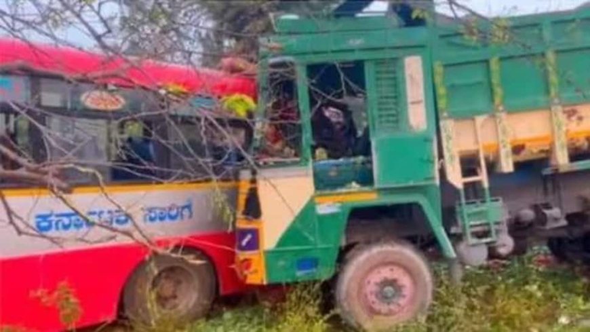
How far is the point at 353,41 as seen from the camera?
7184 mm

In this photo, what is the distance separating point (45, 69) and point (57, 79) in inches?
33.9

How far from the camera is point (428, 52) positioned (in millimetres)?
7281

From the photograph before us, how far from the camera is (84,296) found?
701cm

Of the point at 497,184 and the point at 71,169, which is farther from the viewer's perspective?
the point at 497,184

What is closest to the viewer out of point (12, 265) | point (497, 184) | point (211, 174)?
point (211, 174)

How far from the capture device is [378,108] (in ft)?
23.7

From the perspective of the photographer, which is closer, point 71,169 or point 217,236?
point 71,169

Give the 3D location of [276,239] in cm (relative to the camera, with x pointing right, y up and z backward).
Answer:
(-14, -55, -711)

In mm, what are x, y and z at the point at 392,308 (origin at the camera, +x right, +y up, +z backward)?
(760, -1104, -7355)

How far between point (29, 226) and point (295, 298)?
305cm

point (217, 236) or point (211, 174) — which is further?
point (217, 236)

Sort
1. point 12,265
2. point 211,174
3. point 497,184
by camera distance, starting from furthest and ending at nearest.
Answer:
point 497,184, point 12,265, point 211,174

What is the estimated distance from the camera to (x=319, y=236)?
7.15m

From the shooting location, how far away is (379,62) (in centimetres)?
725

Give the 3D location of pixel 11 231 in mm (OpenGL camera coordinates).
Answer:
(-1971, -458, -6605)

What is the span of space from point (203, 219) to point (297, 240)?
0.91 meters

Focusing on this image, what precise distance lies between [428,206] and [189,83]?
2.17 meters

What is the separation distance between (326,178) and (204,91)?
5.79 ft

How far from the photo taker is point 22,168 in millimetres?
4176

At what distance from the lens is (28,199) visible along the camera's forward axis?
6691 mm

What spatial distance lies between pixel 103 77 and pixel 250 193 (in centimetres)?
275

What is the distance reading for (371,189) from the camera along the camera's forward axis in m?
7.17
